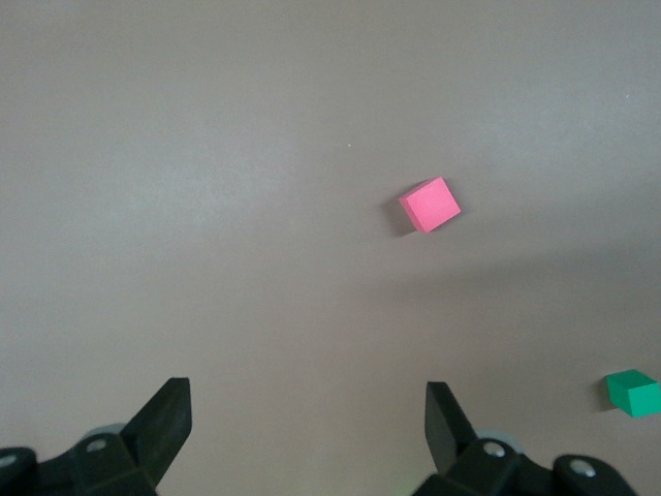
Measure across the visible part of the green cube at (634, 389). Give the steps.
Real span ≈ 7.1 cm
Opposite edges: (630, 370), (640, 416)
Apparent span = √((640 - 630)² + (416 - 370)²) = 47 px
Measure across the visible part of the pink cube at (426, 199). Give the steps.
Real span ≈ 6.4 cm
Opposite edges: (418, 185), (441, 223)
Apparent span = √((441 - 418)² + (223 - 185)²) = 44 px
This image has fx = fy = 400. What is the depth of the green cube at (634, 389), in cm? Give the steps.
Distance = focal length × real span / apparent span = 400 × 7.1 / 47 = 60.4 cm
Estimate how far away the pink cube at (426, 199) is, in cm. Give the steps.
Distance = focal length × real span / apparent span = 400 × 6.4 / 44 = 58.2 cm
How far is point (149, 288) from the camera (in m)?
0.646
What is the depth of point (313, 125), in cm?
61.5
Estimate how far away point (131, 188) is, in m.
0.625
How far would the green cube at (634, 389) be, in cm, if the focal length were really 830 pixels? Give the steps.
Distance = focal length × real span / apparent span = 830 × 7.1 / 47 = 125.4 cm
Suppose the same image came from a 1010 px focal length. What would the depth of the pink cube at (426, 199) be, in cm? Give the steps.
Distance = focal length × real span / apparent span = 1010 × 6.4 / 44 = 146.9 cm
